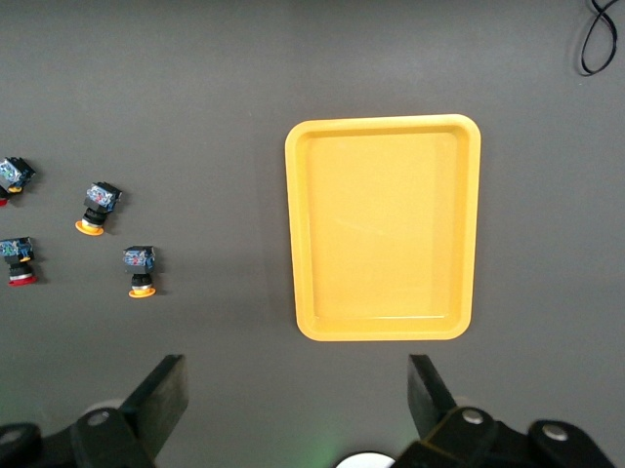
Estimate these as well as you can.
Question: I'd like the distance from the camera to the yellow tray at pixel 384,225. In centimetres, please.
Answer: 56.9 centimetres

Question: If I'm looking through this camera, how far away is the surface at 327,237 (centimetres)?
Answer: 57.9 centimetres

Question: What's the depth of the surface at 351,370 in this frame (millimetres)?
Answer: 638 millimetres

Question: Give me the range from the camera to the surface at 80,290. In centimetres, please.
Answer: 63.9 centimetres

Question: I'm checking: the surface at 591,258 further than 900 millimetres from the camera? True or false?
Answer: False

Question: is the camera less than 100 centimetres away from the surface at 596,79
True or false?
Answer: True

